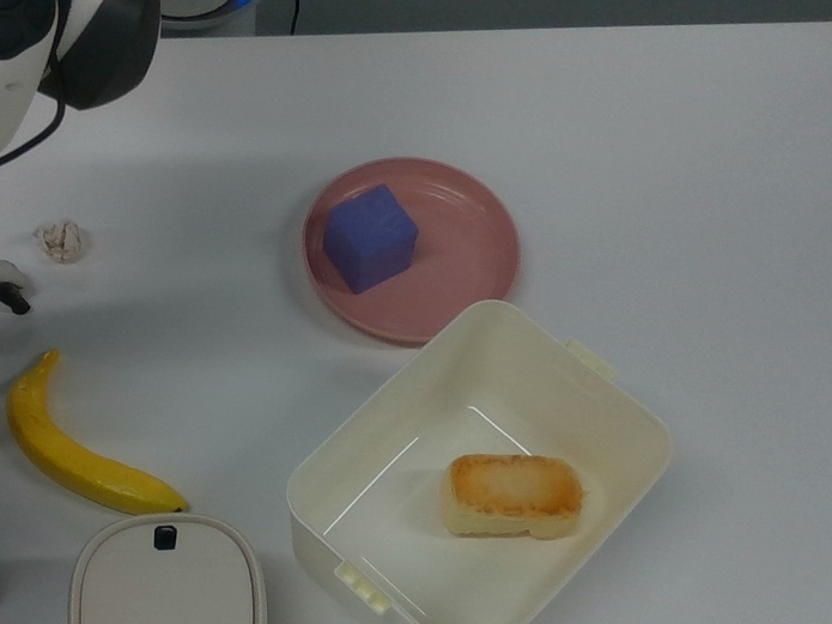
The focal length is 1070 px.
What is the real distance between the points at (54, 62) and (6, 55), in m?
0.11
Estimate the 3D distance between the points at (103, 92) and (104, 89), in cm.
0.3
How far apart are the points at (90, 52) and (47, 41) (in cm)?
9.1
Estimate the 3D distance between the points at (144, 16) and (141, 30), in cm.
0.8
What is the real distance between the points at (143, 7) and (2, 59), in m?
0.14
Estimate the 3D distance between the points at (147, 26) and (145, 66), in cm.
2.8
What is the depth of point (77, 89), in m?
0.64
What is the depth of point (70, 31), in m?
0.61
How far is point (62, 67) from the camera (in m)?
0.62
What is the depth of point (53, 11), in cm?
53.6
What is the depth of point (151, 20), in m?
0.63
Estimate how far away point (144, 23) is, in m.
0.62
